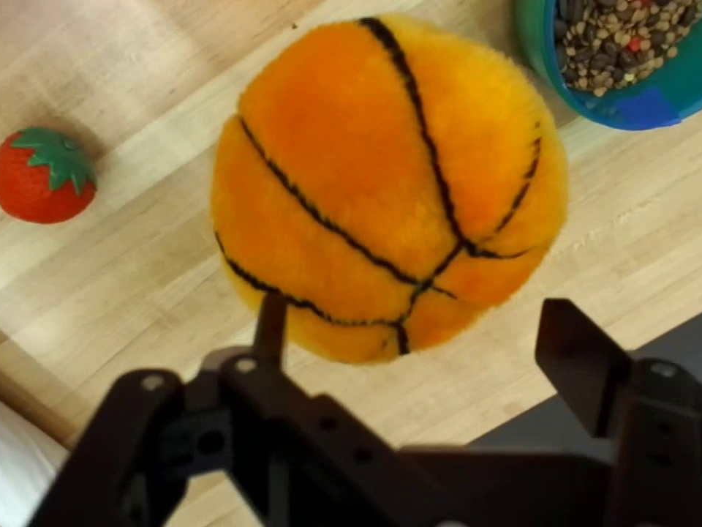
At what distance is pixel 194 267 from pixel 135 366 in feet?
0.259

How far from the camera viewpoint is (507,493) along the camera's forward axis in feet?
0.283

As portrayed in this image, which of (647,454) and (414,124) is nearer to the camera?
(647,454)

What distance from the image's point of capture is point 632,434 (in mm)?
93

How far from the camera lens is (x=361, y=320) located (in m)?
0.177

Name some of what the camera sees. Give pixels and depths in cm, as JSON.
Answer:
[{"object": "round orange plush pumpkin", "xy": [347, 176], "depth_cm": 16.0}]

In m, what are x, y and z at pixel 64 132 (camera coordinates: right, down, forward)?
(-0.141, -0.065, 0.258)

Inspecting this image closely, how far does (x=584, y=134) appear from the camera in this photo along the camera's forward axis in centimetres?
31.7

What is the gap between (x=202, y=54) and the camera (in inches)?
10.05

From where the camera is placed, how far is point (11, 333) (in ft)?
0.981

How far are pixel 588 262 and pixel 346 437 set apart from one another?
0.316 metres

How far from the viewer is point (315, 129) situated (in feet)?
0.530

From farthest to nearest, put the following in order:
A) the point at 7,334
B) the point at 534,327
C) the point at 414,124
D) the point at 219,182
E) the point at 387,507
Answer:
the point at 534,327
the point at 7,334
the point at 219,182
the point at 414,124
the point at 387,507

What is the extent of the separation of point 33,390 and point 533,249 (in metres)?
0.301

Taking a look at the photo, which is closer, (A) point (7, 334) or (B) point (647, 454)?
(B) point (647, 454)

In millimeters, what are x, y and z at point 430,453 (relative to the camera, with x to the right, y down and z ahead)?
(14, 33, 95)

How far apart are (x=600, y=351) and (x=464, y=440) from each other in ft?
1.010

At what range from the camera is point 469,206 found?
0.539ft
